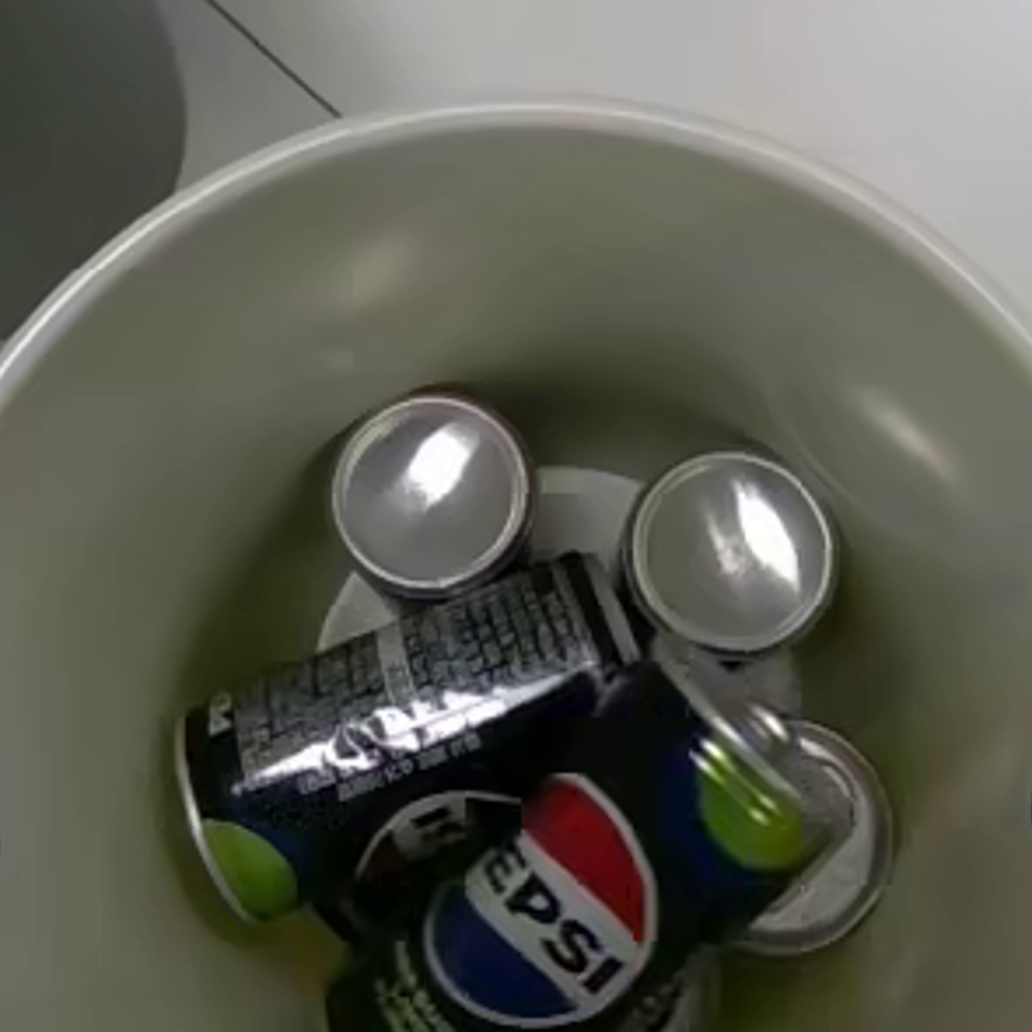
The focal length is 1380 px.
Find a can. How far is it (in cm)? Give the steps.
Location: (676, 813)
Endpoints: (495, 843), (650, 995)
Size in the image = √((650 − 495)² + (995 − 843)²) = 217 px
True size ≈ 4.0 cm
Distance = focal length × true size ÷ size in the image = 1380 × 4.0 ÷ 217 = 25.4 cm
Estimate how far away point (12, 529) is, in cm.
24.4
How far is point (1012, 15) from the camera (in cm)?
47.2
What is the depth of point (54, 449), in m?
0.25
